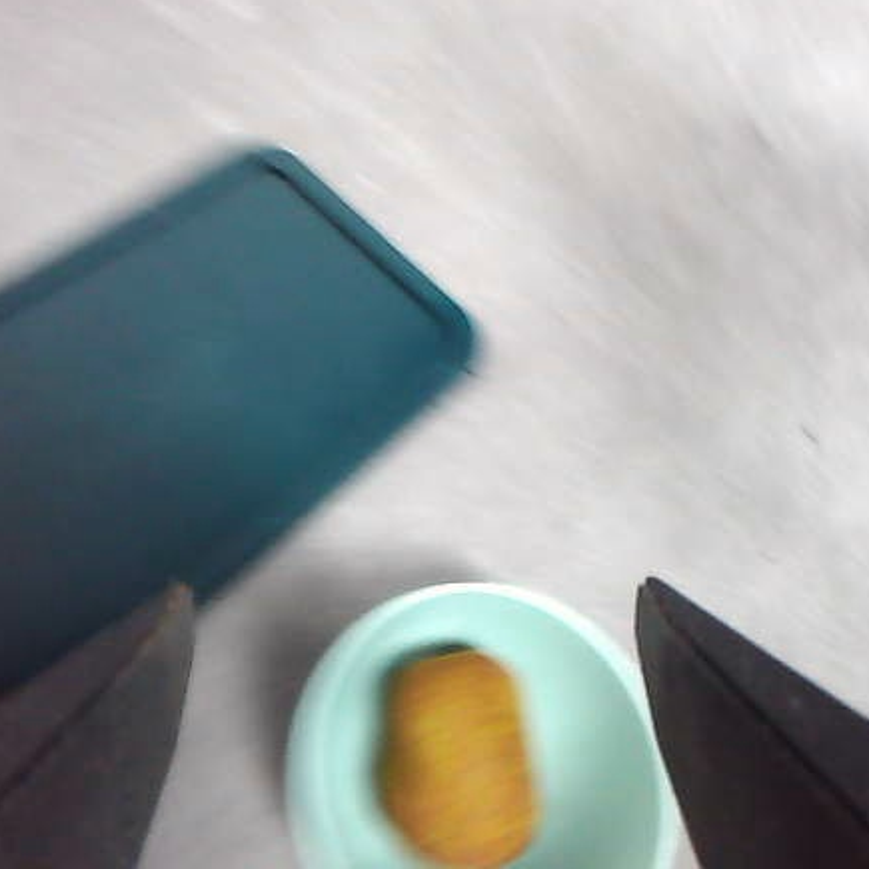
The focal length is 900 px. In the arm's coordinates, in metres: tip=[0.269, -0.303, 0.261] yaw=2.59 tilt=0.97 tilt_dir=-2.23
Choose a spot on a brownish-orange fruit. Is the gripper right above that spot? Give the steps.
Brownish-orange fruit: at (454, 768)
Going straight down, the gripper lands at: (317, 850)
Error right in the image: about 0.041 m
Error up in the image: about 0.021 m
Image right, in the arm's axes = (cos(yaw), sin(yaw)) = (cos(2.59), sin(2.59)) = (-0.852, 0.524)
Image up, in the arm's axes = (-sin(yaw), cos(yaw)) = (-0.524, -0.852)
Move = error right * image right + error up * image up = 0.041 * (-0.852, 0.524) + 0.021 * (-0.524, -0.852) = (-0.046, 0.004) m
New position = tip + move = (0.269, -0.303) + (-0.046, 0.004) = (0.223, -0.299) m
Distance to move = sqrt((-0.046)^2 + 0.004^2) = 0.046 m
Lined up (within 0.02 m)? 0.046 >= 0.02, so no
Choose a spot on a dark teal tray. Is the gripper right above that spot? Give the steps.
Dark teal tray: at (126, 420)
Going straight down, the gripper lands at: (317, 850)
Error right in the image: about -0.088 m
Error up in the image: about 0.154 m
Image right, in the arm's axes = (cos(yaw), sin(yaw)) = (cos(2.59), sin(2.59)) = (-0.852, 0.524)
Image up, in the arm's axes = (-sin(yaw), cos(yaw)) = (-0.524, -0.852)
Move = error right * image right + error up * image up = -0.088 * (-0.852, 0.524) + 0.154 * (-0.524, -0.852) = (-0.006, -0.177) m
New position = tip + move = (0.269, -0.303) + (-0.006, -0.177) = (0.263, -0.480) m
Distance to move = sqrt((-0.006)^2 + (-0.177)^2) = 0.177 m
Lined up (within 0.02 m)? 0.177 >= 0.02, so no
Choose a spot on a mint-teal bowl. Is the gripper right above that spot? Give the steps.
Mint-teal bowl: at (610, 818)
Going straight down, the gripper lands at: (317, 850)
Error right in the image: about 0.098 m
Error up in the image: about 0.011 m
Image right, in the arm's axes = (cos(yaw), sin(yaw)) = (cos(2.59), sin(2.59)) = (-0.852, 0.524)
Image up, in the arm's axes = (-sin(yaw), cos(yaw)) = (-0.524, -0.852)
Move = error right * image right + error up * image up = 0.098 * (-0.852, 0.524) + 0.011 * (-0.524, -0.852) = (-0.089, 0.042) m
New position = tip + move = (0.269, -0.303) + (-0.089, 0.042) = (0.180, -0.261) m
Distance to move = sqrt((-0.089)^2 + 0.042^2) = 0.098 m
Lined up (within 0.02 m)? 0.098 >= 0.02, so no
